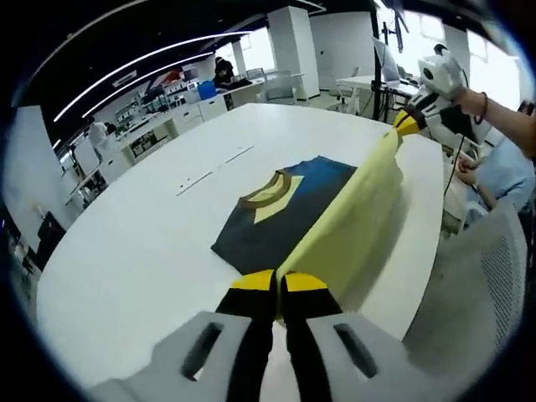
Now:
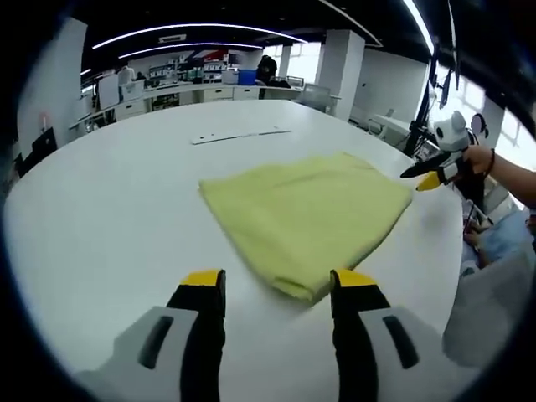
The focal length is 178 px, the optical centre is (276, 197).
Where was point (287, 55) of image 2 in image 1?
[239, 50]
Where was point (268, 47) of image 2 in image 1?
[218, 49]
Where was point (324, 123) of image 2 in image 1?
[286, 119]
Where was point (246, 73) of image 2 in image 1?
[205, 86]
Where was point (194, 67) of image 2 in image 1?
[156, 96]
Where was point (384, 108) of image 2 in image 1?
[349, 69]
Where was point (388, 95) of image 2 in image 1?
[348, 54]
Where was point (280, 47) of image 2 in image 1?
[230, 45]
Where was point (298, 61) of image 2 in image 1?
[251, 52]
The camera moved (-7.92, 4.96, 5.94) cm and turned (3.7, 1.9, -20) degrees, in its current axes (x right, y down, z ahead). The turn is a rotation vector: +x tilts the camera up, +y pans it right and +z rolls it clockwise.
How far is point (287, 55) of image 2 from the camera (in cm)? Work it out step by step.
In image 1: (239, 50)
Lens distortion: too large to triangulate
Estimated depth ≈ 483.3 cm
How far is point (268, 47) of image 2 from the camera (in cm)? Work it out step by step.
In image 1: (218, 49)
Lens distortion: too large to triangulate
Estimated depth ≈ 510.0 cm
